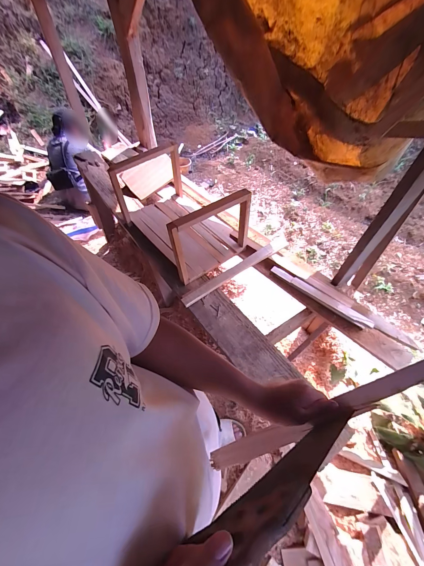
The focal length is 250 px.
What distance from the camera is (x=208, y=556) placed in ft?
0.707

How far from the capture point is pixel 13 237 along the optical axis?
18.9cm

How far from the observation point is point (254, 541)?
23.5 centimetres

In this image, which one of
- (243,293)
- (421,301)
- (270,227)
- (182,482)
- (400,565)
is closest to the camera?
(182,482)

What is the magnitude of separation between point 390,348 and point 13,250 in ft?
3.420

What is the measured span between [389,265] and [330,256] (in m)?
0.501

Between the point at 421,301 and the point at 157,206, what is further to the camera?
the point at 421,301

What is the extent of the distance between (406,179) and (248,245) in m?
0.593

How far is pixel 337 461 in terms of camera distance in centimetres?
115.1

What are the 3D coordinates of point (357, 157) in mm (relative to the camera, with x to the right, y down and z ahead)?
(443, -383, 772)

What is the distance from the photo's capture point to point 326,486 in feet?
3.453

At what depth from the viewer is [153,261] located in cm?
117.6

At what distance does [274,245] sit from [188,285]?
0.405m

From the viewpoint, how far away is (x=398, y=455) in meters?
1.075

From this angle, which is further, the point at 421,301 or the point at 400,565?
the point at 421,301

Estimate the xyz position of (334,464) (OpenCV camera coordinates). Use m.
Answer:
(0.552, 0.818, 1.140)

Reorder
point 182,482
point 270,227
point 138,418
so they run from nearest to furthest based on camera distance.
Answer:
1. point 138,418
2. point 182,482
3. point 270,227

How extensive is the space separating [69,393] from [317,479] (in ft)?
4.268

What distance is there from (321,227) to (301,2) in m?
2.052

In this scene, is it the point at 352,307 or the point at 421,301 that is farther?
the point at 421,301

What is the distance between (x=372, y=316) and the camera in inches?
36.14

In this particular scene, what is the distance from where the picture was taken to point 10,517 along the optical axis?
150mm

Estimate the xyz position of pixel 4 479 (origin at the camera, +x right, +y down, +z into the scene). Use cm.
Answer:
(-12.3, 11.7, 15.0)
